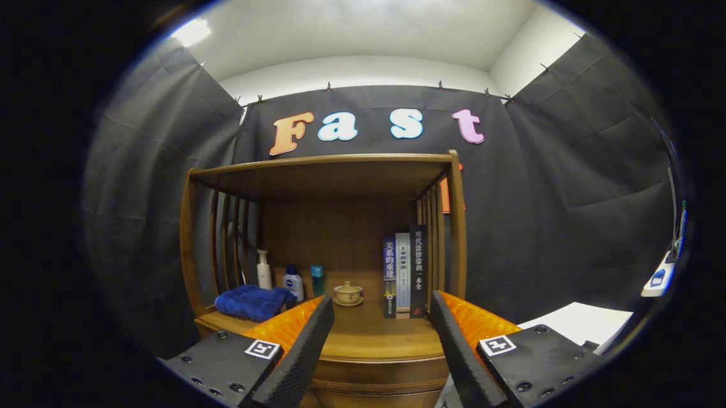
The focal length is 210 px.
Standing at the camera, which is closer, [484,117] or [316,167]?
[316,167]

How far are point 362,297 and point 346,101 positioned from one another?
1.30 m

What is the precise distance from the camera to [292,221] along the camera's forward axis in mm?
731

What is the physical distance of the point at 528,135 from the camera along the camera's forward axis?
0.97 metres

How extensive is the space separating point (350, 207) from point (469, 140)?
87.9 cm

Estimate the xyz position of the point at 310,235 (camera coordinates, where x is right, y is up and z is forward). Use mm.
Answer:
(-186, -127, 714)

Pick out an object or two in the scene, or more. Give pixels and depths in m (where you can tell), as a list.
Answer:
- drawer (377, 375)
- worktop (377, 341): 0.349 m

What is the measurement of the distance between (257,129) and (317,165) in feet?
4.12

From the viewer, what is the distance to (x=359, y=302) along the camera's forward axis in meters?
0.58

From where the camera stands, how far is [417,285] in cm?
47.1

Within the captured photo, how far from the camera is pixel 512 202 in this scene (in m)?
0.95

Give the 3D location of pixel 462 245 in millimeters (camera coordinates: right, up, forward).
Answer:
(154, -74, 289)

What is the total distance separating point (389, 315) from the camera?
46.8cm

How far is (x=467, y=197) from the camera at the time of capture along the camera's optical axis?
99.6 centimetres

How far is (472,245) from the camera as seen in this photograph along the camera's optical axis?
936 mm

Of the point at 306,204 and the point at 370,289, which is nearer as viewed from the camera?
the point at 370,289

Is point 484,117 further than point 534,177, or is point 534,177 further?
point 484,117

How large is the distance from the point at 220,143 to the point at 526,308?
233.3 cm
